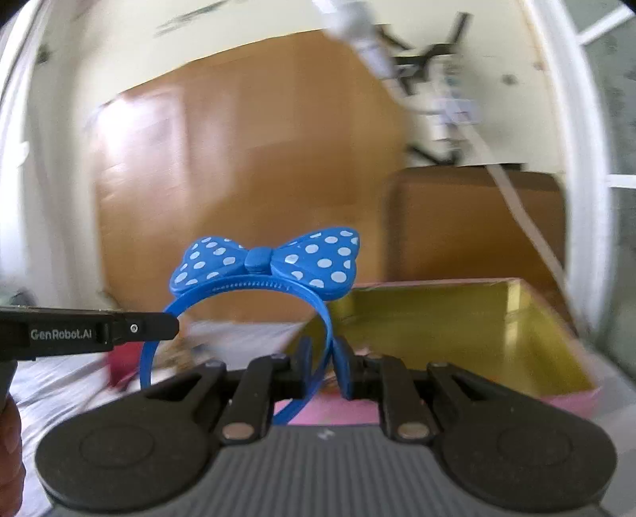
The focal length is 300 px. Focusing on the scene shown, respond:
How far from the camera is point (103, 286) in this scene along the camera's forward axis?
0.63 m

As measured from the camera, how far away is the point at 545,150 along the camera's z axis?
0.40 metres

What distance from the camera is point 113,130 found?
511mm

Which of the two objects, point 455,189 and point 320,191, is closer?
point 455,189

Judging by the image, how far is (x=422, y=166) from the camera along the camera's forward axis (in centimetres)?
44.1

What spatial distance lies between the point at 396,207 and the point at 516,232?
0.707 feet

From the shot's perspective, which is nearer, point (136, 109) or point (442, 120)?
point (442, 120)

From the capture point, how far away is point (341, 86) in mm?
416

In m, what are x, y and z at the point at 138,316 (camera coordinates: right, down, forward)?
(-0.136, 0.028, 0.183)

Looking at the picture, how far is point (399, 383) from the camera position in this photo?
7.6cm

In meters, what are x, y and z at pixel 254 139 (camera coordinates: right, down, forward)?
(-0.120, -0.236, 0.460)

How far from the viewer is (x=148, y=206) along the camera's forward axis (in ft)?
1.75

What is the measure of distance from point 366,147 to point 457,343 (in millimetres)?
332

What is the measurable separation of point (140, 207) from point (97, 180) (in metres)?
0.20

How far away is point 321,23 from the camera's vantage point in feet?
1.30

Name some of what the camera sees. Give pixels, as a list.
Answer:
- bow [266, 263]

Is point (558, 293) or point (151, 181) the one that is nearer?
point (558, 293)

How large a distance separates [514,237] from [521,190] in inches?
3.22
